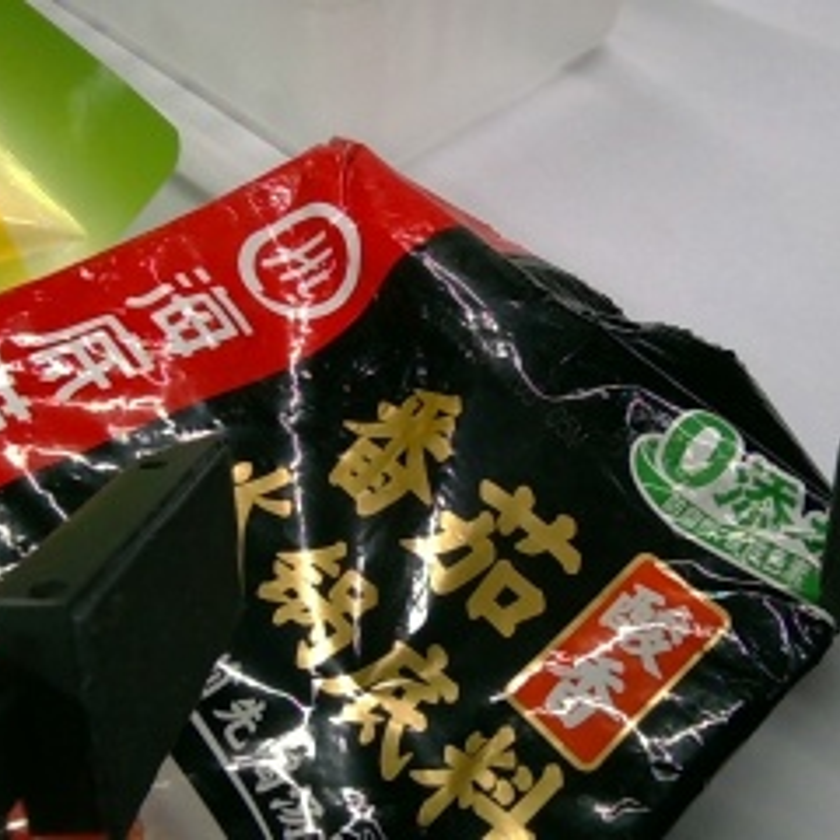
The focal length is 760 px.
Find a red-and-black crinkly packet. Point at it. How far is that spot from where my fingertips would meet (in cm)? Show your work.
Where the fingertips would meet: pixel (527, 464), depth ~ 11.2 cm
Red-and-black crinkly packet: pixel (533, 516), depth ~ 12.0 cm
Forward = object depth - fingertip depth = 12.0 - 11.2 = 0.8 cm
Right of the fingertips ~ 0.2 cm
Down from the fingertips ~ 0.9 cm
Straight-line distance = sqrt(forward**2 + right**2 + down**2) = sqrt(0.8**2 + 0.2**2 + 0.9**2) = 1.2 cm
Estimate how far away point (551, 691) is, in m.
0.108
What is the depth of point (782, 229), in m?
0.210
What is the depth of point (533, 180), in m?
0.216
